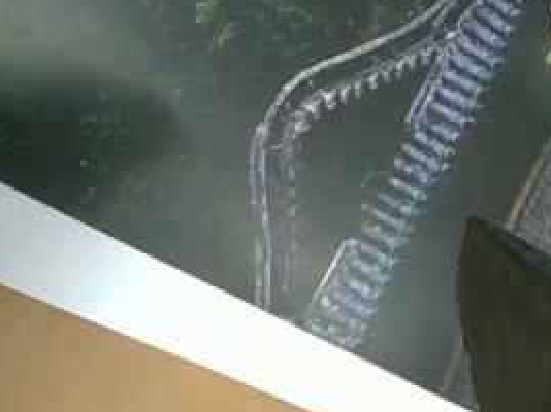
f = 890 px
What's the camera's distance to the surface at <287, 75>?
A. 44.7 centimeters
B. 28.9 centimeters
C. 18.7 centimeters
C

